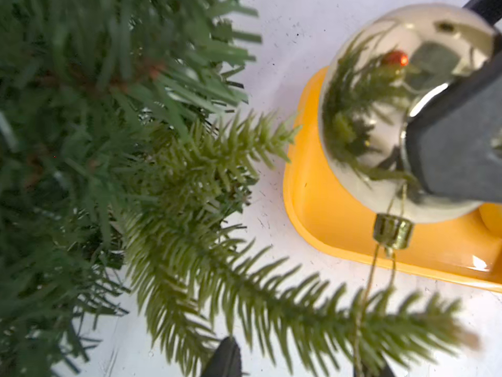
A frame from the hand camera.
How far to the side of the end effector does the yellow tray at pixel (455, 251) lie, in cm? right by 14.4
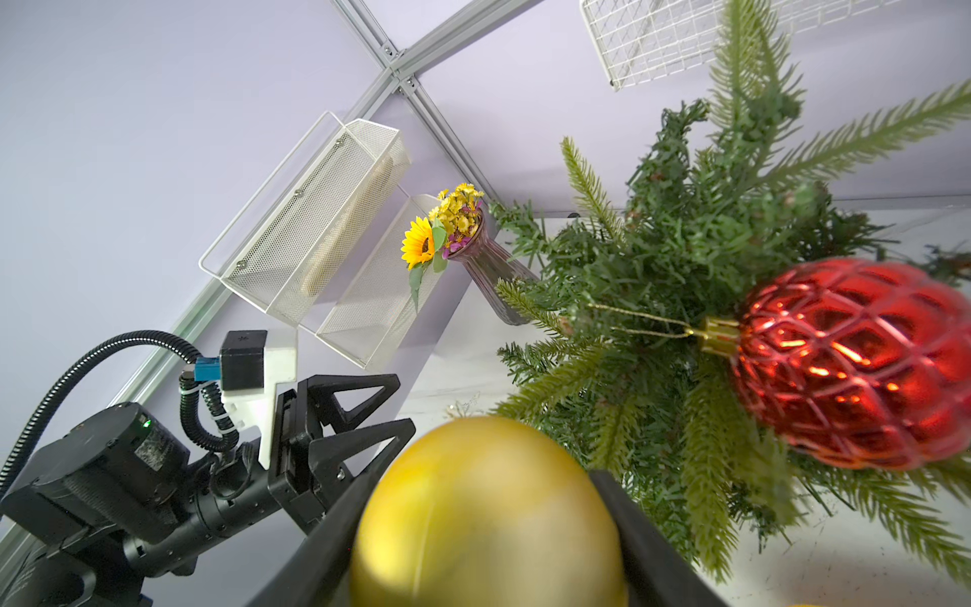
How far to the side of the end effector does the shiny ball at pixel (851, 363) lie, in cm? right by 9.0
